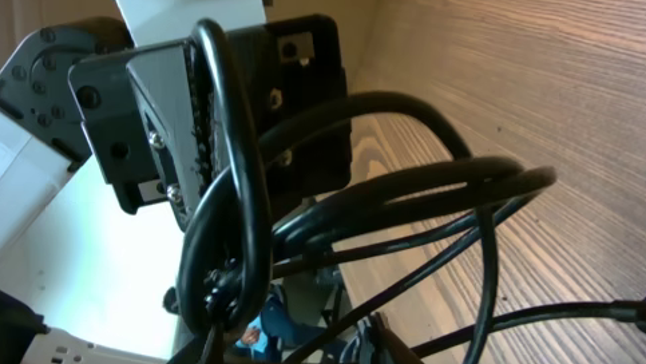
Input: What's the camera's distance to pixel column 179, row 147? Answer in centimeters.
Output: approx. 12.2 cm
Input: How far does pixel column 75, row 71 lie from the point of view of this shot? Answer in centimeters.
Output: approx. 14.1 cm
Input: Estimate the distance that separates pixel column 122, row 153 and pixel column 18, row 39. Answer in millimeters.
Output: approx. 765 mm
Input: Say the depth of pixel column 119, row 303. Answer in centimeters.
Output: approx. 254.5 cm
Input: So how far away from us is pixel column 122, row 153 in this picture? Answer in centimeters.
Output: approx. 16.1 cm
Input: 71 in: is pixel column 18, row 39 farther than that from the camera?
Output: no
